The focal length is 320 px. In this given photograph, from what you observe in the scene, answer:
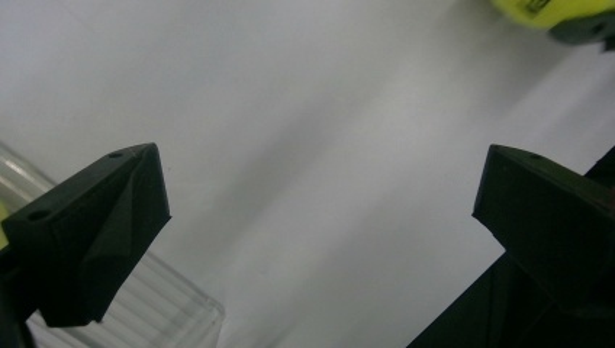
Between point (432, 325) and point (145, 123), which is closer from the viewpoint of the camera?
point (145, 123)

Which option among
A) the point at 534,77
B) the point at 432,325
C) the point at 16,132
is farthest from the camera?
the point at 432,325

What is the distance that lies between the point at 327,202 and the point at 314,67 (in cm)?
8.0

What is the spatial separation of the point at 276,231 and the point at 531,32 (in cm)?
19.5

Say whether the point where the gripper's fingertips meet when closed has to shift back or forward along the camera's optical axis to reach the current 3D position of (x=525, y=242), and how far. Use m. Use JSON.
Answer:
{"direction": "back", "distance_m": 0.032}

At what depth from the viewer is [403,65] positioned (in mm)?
184

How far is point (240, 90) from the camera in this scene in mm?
178

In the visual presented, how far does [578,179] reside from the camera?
69mm

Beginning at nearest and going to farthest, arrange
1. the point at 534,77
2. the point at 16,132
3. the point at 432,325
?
the point at 16,132 → the point at 534,77 → the point at 432,325

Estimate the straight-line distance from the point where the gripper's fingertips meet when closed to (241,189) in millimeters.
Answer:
93

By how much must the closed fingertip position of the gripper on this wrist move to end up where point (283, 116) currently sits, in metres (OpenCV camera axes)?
(-0.019, -0.029, 0.075)

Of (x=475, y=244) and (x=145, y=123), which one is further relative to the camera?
(x=475, y=244)

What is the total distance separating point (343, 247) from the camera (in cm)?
20.1

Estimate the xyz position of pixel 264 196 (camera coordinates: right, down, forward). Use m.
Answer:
(-0.026, 0.013, 0.191)

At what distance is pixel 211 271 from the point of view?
0.196 metres

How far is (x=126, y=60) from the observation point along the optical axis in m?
0.170

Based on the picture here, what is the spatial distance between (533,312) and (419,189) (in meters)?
0.127

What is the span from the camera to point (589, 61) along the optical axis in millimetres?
193

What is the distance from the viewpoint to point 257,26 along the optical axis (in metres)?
0.173

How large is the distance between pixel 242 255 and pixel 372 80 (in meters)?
0.132

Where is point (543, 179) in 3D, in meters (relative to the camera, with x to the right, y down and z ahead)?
(0.052, 0.001, 0.069)

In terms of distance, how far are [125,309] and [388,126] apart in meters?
0.198

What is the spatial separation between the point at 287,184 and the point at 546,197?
0.451ft

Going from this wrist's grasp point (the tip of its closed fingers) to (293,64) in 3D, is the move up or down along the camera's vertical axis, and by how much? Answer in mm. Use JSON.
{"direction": "up", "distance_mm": 58}

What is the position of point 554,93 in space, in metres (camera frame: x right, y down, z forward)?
(0.154, -0.051, 0.195)

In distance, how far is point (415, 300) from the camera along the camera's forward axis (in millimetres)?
212
